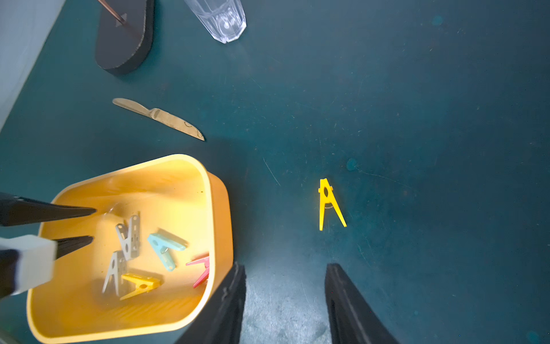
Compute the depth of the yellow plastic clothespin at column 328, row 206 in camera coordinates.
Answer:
9.3 in
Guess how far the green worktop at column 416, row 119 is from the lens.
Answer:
9.5 in
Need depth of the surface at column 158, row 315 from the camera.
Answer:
8.2 in
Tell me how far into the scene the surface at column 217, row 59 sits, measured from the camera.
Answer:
13.5 in
